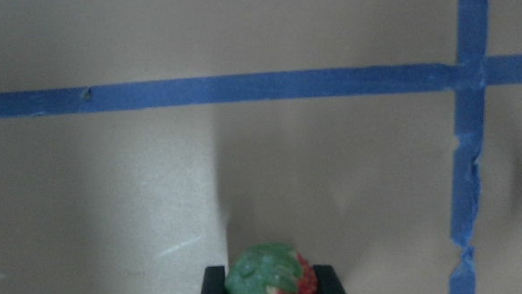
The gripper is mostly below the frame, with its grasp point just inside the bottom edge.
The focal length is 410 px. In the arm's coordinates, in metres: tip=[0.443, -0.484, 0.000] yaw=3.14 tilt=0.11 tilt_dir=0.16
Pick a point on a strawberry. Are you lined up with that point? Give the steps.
Strawberry: pixel (270, 283)
Spot straight below the gripper: (269, 291)
Offset right in the picture ≈ 0.002 m
Offset up in the picture ≈ 0.017 m
Picture right, in the arm's axes = (cos(yaw), sin(yaw)) = (cos(3.14), sin(3.14)) = (-1.000, 0.002)
Picture up, in the arm's axes = (-sin(yaw), cos(yaw)) = (-0.002, -1.000)
Move = offset right · picture right + offset up · picture up = 0.002 · (-1.000, 0.002) + 0.017 · (-0.002, -1.000) = (-0.002, -0.017) m
Goal = tip + move = (0.443, -0.484) + (-0.002, -0.017) = (0.441, -0.501) m
Distance to move = √((-0.002)² + (-0.017)²) = 0.017 m
Lined up (within 0.02 m)? 0.017 < 0.02, so yes
